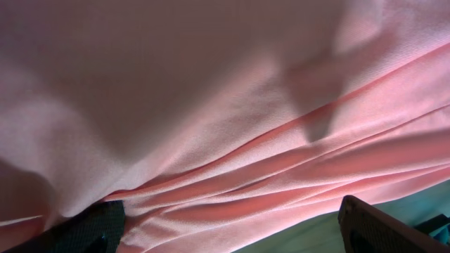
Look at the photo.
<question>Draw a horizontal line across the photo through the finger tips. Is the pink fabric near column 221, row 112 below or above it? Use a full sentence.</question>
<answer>In the photo, the pink fabric near column 221, row 112 is above the finger tips.</answer>
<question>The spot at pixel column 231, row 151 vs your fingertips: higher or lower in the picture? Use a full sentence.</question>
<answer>In the picture, the spot at pixel column 231, row 151 appears higher than the fingertips.</answer>
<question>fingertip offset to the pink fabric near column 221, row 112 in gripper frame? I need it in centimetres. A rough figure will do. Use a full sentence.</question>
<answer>To land the fingertips on the pink fabric near column 221, row 112, translate the gripper 0 cm to the left, 4 cm up and 1 cm forward.</answer>
